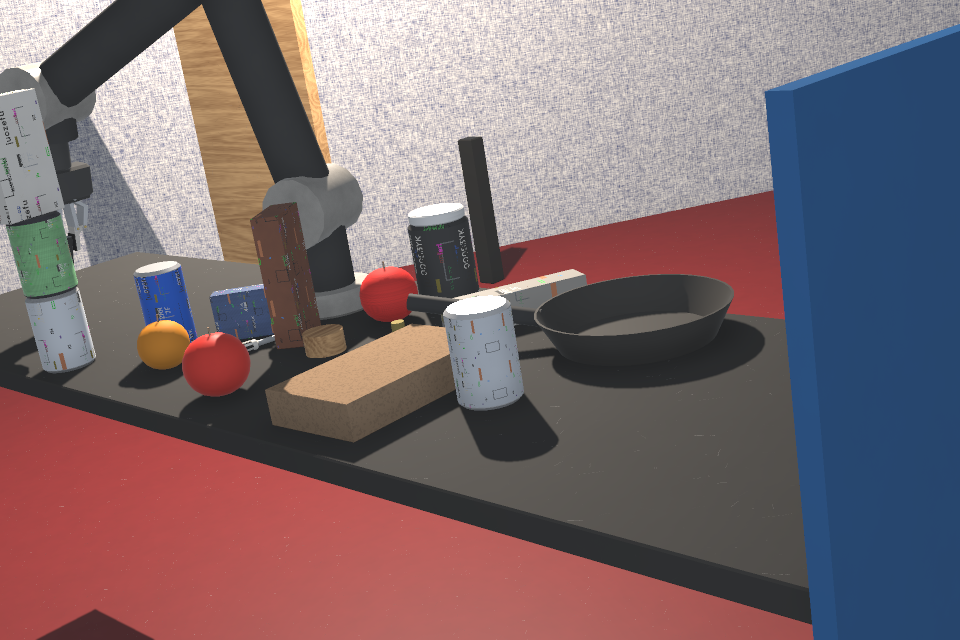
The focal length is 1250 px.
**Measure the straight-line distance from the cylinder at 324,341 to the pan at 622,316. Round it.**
Approximately 0.4 m

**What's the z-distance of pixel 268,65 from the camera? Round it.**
Approximately 1.8 m

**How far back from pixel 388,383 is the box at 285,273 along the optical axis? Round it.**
Approximately 0.3 m

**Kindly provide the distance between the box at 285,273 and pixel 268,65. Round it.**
Approximately 0.3 m

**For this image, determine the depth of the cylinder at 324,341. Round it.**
Approximately 1.6 m

